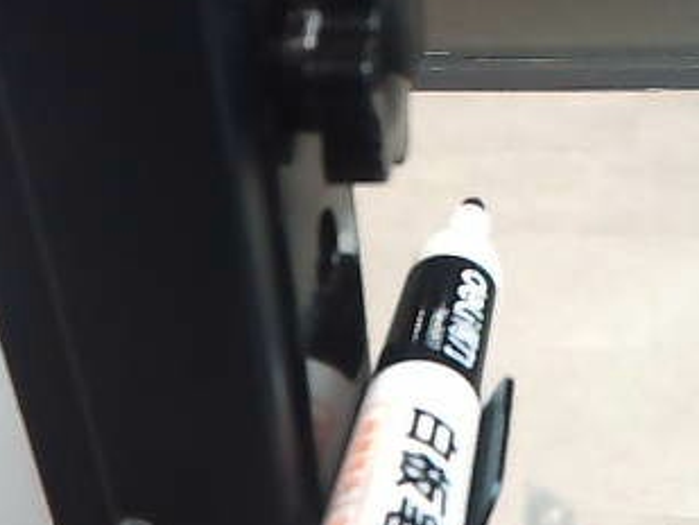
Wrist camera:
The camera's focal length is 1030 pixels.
- Please tell me the depth of the spot at (66, 30) as seen from the camera. Report lengths in centimeters.
- 8.8 cm
- What is the distance between the camera and the spot at (358, 155)? Report lengths in centimeters.
- 10.2 cm
- How distant is the spot at (351, 10) from the spot at (358, 155)? Report lengths in centimeters.
- 1.5 cm
- Taking the spot at (351, 10) as the closer one, how much farther is the spot at (467, 268)? Report lengths in centimeters.
- 6.2 cm
- Please report the distance between the lens and the spot at (211, 231). Report lengths in centimeters.
- 9.7 cm
- What depth does the camera see the spot at (179, 12) at? Report lengths in centimeters.
- 8.5 cm
